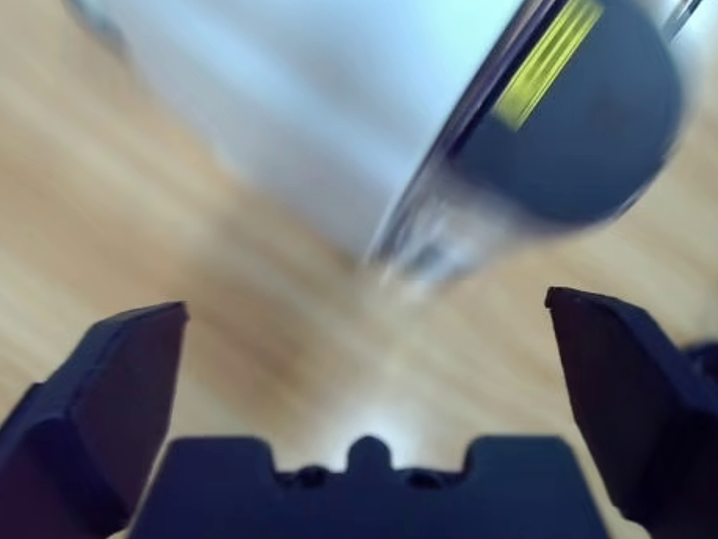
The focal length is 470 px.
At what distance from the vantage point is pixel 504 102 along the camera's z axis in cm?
17.3

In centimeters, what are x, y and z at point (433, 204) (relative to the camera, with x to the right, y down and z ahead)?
(3.1, -2.6, 19.5)

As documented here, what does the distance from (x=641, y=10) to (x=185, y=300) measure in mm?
286

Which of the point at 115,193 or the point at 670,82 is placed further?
the point at 115,193

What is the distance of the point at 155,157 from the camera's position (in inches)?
13.01

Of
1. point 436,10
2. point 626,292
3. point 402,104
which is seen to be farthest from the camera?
point 626,292

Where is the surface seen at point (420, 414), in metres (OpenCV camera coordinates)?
(0.044, 0.102, 0.319)

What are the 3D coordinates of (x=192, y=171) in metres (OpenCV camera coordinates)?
(-0.114, -0.066, 0.332)

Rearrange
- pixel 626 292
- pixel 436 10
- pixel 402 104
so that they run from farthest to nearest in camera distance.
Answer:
pixel 626 292 > pixel 402 104 > pixel 436 10

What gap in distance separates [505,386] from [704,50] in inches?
12.55

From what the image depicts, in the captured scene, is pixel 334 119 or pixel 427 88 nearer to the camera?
pixel 427 88

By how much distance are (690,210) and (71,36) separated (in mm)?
468

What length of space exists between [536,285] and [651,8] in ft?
0.633

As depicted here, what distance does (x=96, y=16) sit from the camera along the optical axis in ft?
1.040

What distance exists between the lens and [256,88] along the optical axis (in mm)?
205

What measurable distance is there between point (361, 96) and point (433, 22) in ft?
0.120

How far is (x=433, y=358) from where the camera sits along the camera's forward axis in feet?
1.071

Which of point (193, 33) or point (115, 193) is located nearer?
point (193, 33)

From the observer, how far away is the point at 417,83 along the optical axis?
0.147 metres

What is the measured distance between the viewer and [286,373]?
1.033ft

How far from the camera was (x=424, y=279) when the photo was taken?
32.8cm

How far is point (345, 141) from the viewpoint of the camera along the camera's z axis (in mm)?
193

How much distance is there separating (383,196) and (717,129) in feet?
1.089
